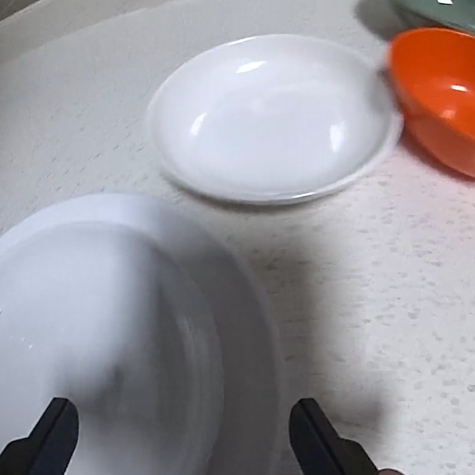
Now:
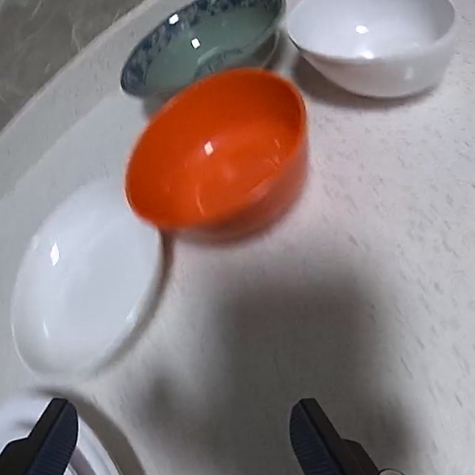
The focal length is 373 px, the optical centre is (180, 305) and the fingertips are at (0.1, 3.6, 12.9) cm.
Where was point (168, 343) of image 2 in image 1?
[358, 223]
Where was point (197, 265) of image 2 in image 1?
[409, 170]
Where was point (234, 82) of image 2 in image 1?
out of view
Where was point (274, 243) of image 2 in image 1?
out of view
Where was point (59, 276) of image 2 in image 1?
[232, 94]
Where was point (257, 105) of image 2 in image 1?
out of view
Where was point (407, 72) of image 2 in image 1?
out of view
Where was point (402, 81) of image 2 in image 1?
out of view
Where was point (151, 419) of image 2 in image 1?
[303, 288]
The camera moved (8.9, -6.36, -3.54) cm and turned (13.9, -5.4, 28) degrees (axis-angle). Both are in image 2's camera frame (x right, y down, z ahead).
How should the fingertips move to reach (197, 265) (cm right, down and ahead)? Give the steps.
In image 1: (409, 170)
Lens distortion: too large to triangulate
Depth by eye ≈ 20.6 cm
Right of the camera = (x − centre x) × depth / focal length = (197 − 180) × 20.6 / 373 = 0.9 cm
Down from the camera = (y − centre y) × depth / focal length = (265 − 305) × 20.6 / 373 = -2.2 cm
Offset = (right, down, depth) − fingertips = (0.9, -2.2, 20.6) − (0.1, 3.6, 12.9) = (0.8, -5.8, 7.7) cm
Would closing now pinch that exact spot? no
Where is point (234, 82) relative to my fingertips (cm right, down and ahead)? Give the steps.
In image 1: out of view, so can't triangulate
Depth by eye ≈ 19.5 cm
Right of the camera ≈ 3.3 cm
Down from the camera ≈ -13.5 cm
Offset = (right, down, depth) − fingertips = (3.3, -13.5, 19.5) − (0.1, 3.6, 12.9) = (3.2, -17.1, 6.6) cm
Would closing now pinch that exact spot? no
